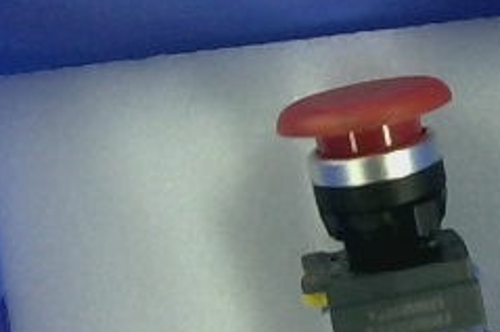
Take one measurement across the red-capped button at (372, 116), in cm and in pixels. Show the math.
Physical span: about 3.9 cm
Edges: (280, 135), (448, 102)
Span in the image = sqrt((448 - 280)^2 + (135 - 102)^2) = 171 px
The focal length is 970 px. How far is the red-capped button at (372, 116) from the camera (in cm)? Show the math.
Depth = focal length * physical span / span in the image = 970 * 3.9 / 171 = 22.1 cm
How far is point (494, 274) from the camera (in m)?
0.238
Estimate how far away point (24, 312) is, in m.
0.231
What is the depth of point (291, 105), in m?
0.229
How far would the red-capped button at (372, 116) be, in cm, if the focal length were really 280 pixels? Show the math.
Depth = focal length * physical span / span in the image = 280 * 3.9 / 171 = 6.4 cm
